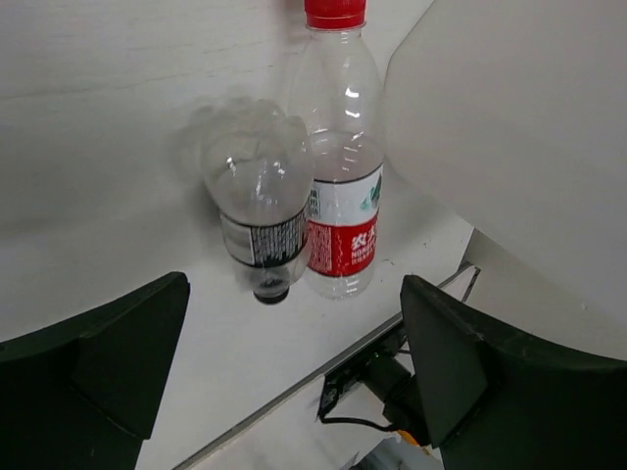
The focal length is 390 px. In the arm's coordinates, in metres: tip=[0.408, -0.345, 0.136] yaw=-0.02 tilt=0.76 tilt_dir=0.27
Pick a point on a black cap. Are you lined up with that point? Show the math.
Black cap: pixel (271, 296)
Where the gripper would land if lowered vertically: (158, 171)
Gap right in the image ≈ 0.047 m
Gap up in the image ≈ -0.111 m
Image right, in the arm's axes = (cos(yaw), sin(yaw)) = (cos(-0.02), sin(-0.02)) = (1.000, -0.020)
Image up, in the arm's axes = (-sin(yaw), cos(yaw)) = (0.020, 1.000)
Move = gap right × image right + gap up × image up = 0.047 × (1.000, -0.020) + (-0.111) × (0.020, 1.000) = (0.045, -0.112) m
New position = tip + move = (0.408, -0.345) + (0.045, -0.112) = (0.453, -0.457) m
Distance to move = √(0.045² + (-0.112)²) = 0.121 m
Lined up (within 0.02 m)? 0.121 ≥ 0.02, so no
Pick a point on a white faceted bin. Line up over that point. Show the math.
White faceted bin: pixel (509, 127)
Where the gripper would land if lowered vertically: (158, 171)
Gap right in the image ≈ 0.176 m
Gap up in the image ≈ 0.012 m
Image right, in the arm's axes = (cos(yaw), sin(yaw)) = (cos(-0.02), sin(-0.02)) = (1.000, -0.020)
Image up, in the arm's axes = (-sin(yaw), cos(yaw)) = (0.020, 1.000)
Move = gap right × image right + gap up × image up = 0.176 × (1.000, -0.020) + 0.012 × (0.020, 1.000) = (0.176, 0.008) m
New position = tip + move = (0.408, -0.345) + (0.176, 0.008) = (0.584, -0.337) m
Distance to move = √(0.176² + 0.008²) = 0.176 m
Lined up before the move (within 0.02 m)? 0.176 ≥ 0.02, so no
